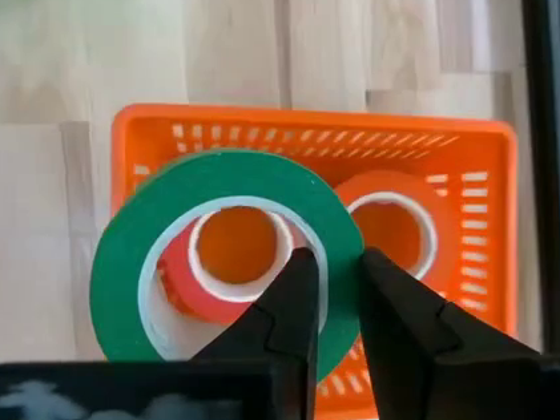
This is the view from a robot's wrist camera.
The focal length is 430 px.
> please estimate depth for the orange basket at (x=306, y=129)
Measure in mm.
That's 160 millimeters.
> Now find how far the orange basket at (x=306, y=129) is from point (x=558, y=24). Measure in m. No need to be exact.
Close to 0.16 meters.
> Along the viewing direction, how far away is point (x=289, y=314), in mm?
Estimated at 72 millimeters.
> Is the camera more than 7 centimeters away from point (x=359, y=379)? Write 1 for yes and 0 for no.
1
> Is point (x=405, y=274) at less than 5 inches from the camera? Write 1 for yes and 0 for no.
1
